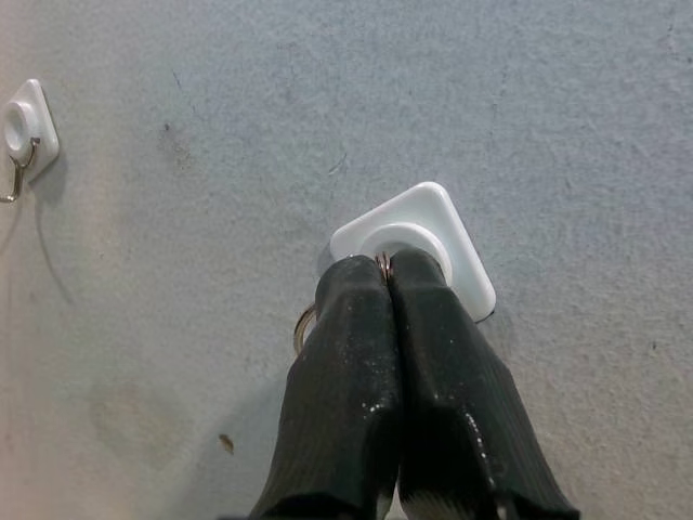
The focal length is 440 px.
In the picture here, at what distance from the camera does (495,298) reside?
0.117 m

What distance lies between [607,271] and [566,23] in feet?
0.193

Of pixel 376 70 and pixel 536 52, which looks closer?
pixel 536 52

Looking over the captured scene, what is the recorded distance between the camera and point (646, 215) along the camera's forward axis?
99 millimetres

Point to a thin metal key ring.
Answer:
(302, 326)

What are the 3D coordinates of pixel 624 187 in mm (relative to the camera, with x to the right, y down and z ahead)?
(63, -14, 101)

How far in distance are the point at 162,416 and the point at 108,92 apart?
14.9 cm

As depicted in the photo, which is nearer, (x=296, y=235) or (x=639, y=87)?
(x=639, y=87)

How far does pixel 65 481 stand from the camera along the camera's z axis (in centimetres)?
26.3

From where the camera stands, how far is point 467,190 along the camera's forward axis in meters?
0.118

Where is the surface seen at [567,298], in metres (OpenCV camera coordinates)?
(0.055, 0.012, 0.109)

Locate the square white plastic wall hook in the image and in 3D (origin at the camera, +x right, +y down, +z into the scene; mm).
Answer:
[432,233], at (23, -5, 119)

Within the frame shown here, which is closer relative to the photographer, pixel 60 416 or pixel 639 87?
pixel 639 87

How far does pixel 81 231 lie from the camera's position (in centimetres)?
22.0

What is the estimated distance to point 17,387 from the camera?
28.0cm

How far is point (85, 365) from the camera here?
23.5cm

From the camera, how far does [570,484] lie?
0.115 metres

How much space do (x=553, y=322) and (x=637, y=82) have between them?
0.058m

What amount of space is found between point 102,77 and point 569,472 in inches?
9.07
